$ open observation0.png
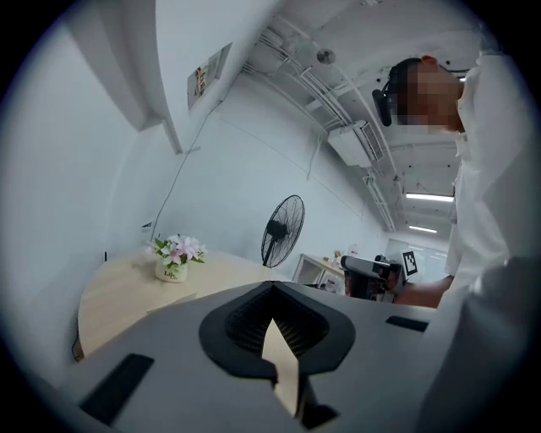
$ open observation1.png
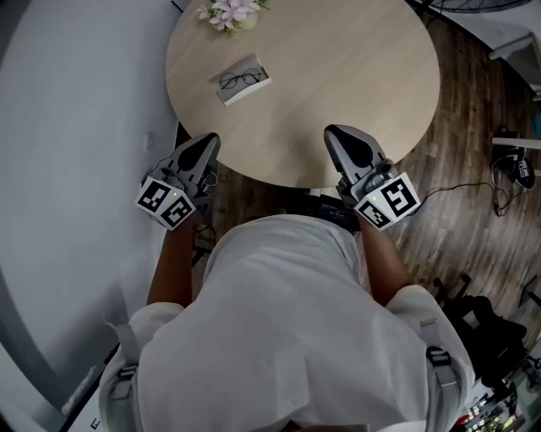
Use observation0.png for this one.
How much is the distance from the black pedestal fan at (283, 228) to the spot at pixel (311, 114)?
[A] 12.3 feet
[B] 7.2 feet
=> [B]
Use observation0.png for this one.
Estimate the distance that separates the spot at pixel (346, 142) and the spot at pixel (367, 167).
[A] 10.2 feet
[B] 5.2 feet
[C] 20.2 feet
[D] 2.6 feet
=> [D]
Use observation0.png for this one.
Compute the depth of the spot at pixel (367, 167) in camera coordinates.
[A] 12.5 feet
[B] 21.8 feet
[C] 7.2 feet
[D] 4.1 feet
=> [C]
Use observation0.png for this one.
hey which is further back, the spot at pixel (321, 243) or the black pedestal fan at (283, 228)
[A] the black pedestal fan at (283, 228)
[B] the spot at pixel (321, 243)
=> [B]
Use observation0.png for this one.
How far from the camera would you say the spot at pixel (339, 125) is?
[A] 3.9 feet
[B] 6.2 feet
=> [B]
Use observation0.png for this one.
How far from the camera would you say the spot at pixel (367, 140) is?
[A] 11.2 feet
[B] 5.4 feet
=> [B]
